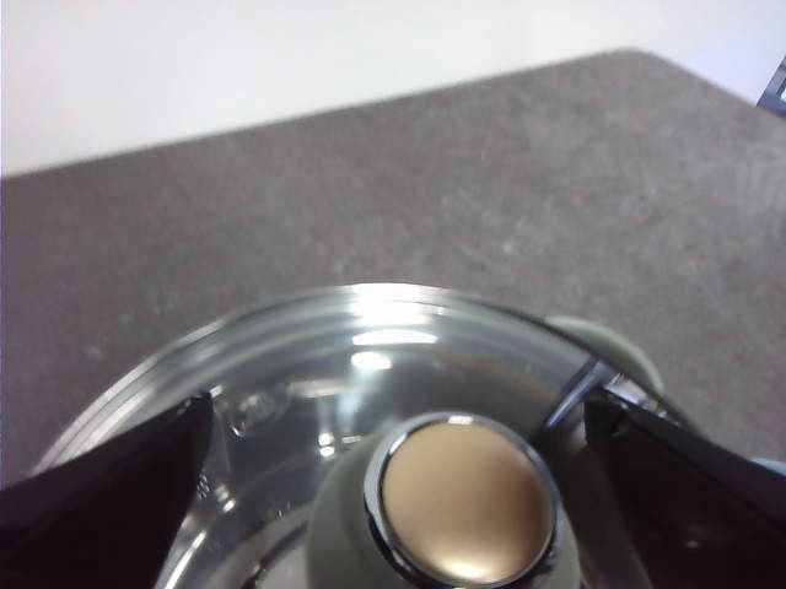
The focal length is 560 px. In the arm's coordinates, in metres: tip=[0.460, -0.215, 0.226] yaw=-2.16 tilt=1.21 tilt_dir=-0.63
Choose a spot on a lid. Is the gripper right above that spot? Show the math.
Lid: at (303, 373)
Where the gripper would land: (396, 438)
Offset right in the image ≈ -0.035 m
Offset up in the image ≈ 0.081 m
Image right, in the arm's axes = (cos(yaw), sin(yaw)) = (cos(-2.16), sin(-2.16)) = (-0.556, -0.831)
Image up, in the arm's axes = (-sin(yaw), cos(yaw)) = (0.831, -0.556)
Move = offset right · image right + offset up · image up = -0.035 · (-0.556, -0.831) + 0.081 · (0.831, -0.556) = (0.087, -0.016) m
Goal = tip + move = (0.460, -0.215) + (0.087, -0.016) = (0.547, -0.231) m
Length of the move = √(0.087² + (-0.016)²) = 0.088 m
Lined up (within 0.02 m)? 0.088 ≥ 0.02, so no
